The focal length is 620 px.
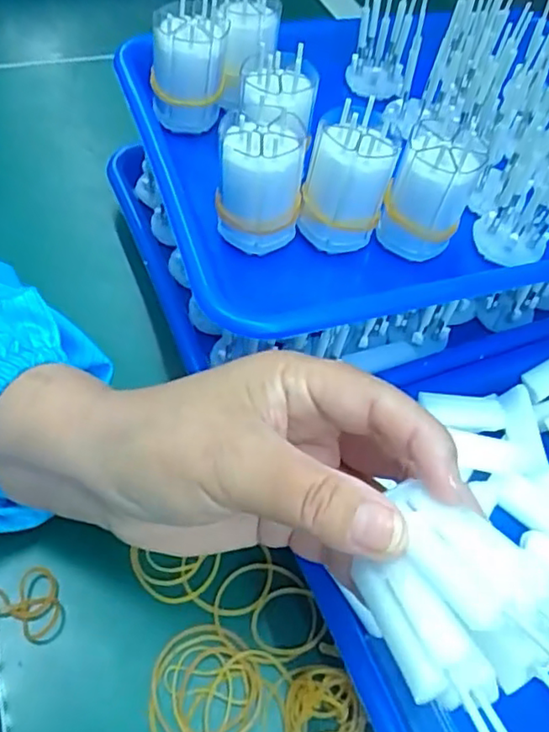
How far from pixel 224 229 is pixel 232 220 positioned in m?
0.016

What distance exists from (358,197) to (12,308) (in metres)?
0.167

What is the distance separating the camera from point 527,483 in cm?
32.9

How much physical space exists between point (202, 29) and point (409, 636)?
1.009 feet

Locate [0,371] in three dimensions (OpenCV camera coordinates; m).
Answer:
(-0.114, 0.002, 0.259)

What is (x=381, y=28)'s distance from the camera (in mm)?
390

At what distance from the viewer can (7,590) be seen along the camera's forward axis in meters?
0.289

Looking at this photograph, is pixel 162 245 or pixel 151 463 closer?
pixel 151 463

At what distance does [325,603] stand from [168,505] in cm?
10.3

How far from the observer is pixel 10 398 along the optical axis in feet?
0.822

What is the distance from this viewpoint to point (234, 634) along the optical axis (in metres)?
0.288

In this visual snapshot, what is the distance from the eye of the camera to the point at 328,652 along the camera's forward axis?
286 millimetres

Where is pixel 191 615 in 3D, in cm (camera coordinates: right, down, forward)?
(-3.8, 11.3, 29.1)

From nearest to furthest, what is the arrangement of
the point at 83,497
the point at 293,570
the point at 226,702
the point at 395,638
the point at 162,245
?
the point at 395,638 → the point at 83,497 → the point at 226,702 → the point at 293,570 → the point at 162,245

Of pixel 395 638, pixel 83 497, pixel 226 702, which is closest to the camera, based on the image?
pixel 395 638

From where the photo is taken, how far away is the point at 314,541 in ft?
0.781

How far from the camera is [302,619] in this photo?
0.975ft

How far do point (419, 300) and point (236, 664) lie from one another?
0.182 metres

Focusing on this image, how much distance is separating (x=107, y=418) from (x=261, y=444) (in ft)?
0.210

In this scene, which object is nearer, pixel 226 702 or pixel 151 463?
pixel 151 463

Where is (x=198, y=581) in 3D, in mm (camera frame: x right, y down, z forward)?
(-36, 101, 299)

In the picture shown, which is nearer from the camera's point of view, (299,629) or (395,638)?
(395,638)

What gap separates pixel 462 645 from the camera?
16.8 cm
